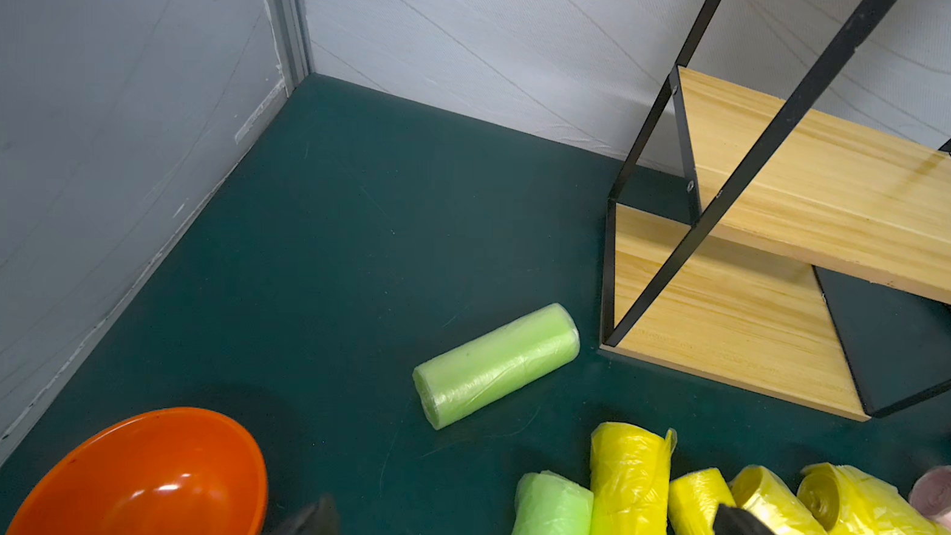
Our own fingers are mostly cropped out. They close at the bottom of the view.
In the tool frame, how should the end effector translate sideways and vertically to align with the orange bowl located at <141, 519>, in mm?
226 mm left, then 127 mm down
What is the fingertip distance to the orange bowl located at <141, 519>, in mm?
About 276 mm
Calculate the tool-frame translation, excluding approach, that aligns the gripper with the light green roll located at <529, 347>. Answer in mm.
3 mm right, then 96 mm down
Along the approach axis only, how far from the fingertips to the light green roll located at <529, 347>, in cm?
About 22.0 cm
